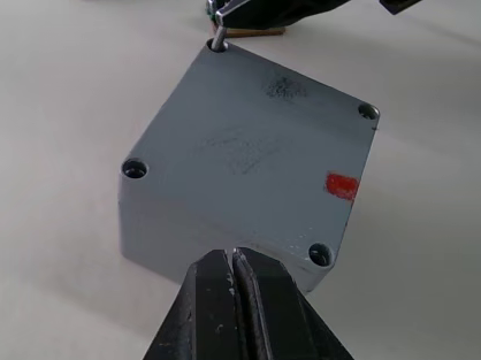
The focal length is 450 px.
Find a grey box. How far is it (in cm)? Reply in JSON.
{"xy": [249, 160], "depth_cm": 14.9}
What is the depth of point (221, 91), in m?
0.161
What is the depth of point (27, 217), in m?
0.189
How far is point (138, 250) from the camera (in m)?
0.173
